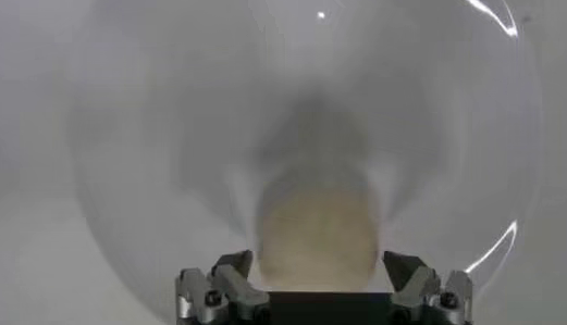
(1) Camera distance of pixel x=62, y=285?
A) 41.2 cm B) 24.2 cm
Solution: B
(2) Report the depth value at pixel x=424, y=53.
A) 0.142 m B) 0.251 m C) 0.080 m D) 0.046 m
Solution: B
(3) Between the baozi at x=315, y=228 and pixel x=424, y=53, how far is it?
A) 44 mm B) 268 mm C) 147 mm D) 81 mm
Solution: C
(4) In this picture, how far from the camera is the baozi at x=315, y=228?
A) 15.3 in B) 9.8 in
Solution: B
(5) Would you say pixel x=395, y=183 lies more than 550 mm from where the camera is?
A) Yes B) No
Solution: B
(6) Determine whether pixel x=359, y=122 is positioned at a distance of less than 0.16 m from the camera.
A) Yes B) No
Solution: B
